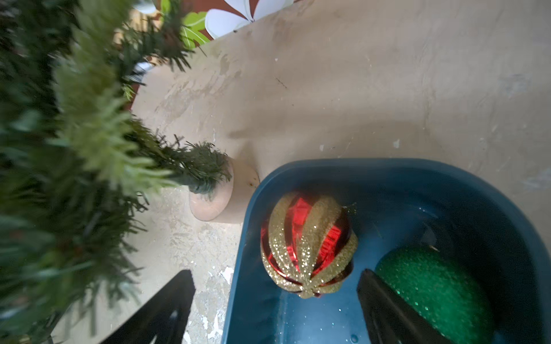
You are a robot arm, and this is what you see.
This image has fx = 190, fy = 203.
If this photo were rotated 90 degrees clockwise, would the red-gold striped ball at x=307, y=247 end up above or below the green glitter ball at x=432, y=289?
above

If this image were projected onto a thin translucent screen, which side of the red-gold striped ball at x=307, y=247 would the green glitter ball at x=432, y=289 seem to be on, right or left, to someone standing beside the projector?
right

